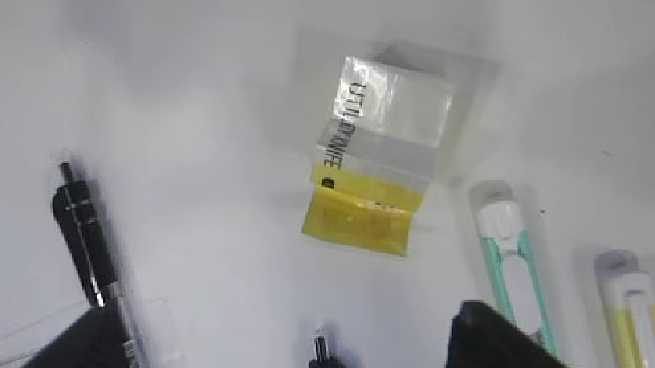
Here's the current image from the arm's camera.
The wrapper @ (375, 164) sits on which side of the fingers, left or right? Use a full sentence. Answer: To bring the tool in line with the wrapper @ (375, 164), nudge it right.
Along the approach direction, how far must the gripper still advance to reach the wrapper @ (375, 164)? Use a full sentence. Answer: Depth-wise, along the approach, the wrapper @ (375, 164) lies in front of the fingers by 9.4 centimetres.
